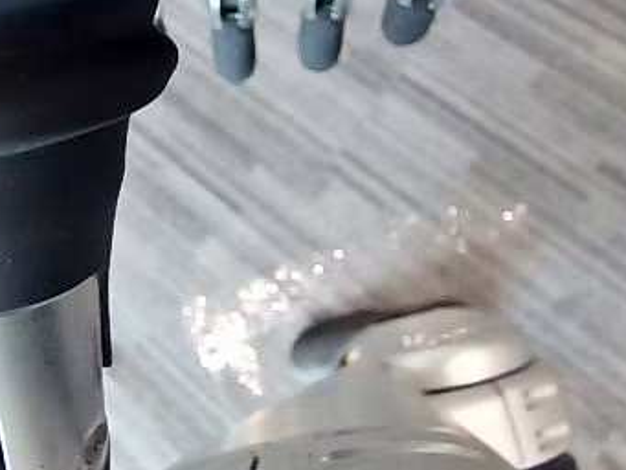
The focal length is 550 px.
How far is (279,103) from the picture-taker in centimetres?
60.7

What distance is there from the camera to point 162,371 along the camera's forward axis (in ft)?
2.009

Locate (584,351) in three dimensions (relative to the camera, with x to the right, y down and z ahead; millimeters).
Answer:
(255, 109, 596)

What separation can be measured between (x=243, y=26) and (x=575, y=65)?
0.522m

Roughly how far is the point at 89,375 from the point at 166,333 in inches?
22.22

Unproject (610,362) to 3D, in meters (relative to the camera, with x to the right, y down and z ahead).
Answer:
(0.277, 0.118, 0.596)

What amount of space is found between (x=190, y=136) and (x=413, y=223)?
261 millimetres

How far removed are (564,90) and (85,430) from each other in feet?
2.033

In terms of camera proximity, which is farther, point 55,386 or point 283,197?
point 283,197

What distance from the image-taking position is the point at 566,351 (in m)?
0.595

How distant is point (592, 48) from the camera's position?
0.598 m

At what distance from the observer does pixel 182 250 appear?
61.2 cm

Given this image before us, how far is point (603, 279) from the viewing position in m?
0.597

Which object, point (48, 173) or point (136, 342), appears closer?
point (48, 173)

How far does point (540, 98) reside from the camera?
1.963 ft

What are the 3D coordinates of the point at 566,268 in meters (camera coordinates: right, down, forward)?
(0.243, 0.030, 0.597)

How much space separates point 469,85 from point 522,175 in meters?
0.106

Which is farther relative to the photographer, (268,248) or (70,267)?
(268,248)

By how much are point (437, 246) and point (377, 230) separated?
0.202 feet

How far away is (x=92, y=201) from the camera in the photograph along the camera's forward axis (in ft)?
0.204

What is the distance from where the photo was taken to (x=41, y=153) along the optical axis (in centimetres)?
5.3
